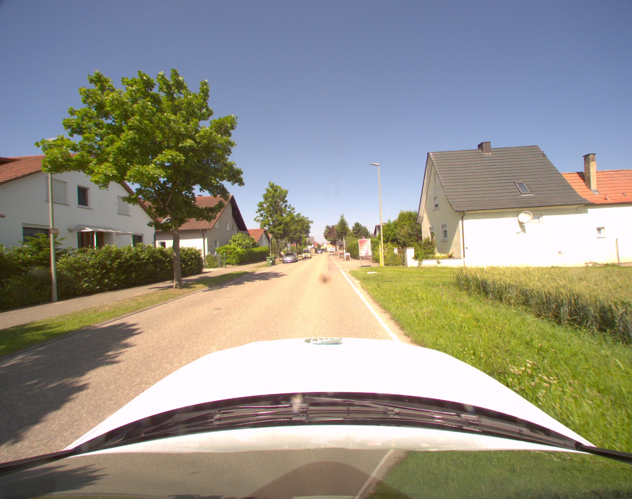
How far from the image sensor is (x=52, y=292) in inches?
359

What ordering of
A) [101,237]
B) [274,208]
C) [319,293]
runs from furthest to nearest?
[274,208] > [101,237] > [319,293]

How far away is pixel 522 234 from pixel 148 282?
83.1 ft

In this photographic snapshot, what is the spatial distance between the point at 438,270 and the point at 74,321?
1681 cm

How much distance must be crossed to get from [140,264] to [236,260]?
15224 millimetres

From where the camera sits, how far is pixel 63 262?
11.8 m

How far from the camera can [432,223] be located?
22532 mm

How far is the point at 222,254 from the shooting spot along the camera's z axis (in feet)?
92.9

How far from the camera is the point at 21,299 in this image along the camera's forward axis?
8.33m

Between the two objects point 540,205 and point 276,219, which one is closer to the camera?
point 540,205

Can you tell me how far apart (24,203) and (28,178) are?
1.29 meters

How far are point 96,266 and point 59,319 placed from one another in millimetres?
5430

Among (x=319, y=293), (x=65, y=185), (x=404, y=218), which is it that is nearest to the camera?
(x=319, y=293)

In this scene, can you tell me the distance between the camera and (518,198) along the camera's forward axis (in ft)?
58.6

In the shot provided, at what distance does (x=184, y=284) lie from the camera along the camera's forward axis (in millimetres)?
12656

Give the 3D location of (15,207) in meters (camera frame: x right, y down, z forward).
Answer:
(-14.99, -1.99, 11.63)

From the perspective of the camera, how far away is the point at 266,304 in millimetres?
6766

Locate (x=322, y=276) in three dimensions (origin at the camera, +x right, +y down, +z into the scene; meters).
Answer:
(0.13, 1.59, 13.33)

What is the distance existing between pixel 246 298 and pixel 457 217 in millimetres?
16921

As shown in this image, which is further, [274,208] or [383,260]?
[274,208]

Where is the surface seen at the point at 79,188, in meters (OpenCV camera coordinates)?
(-15.20, -3.71, 14.92)

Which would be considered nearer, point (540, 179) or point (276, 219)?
point (540, 179)

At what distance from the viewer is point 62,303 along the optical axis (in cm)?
867
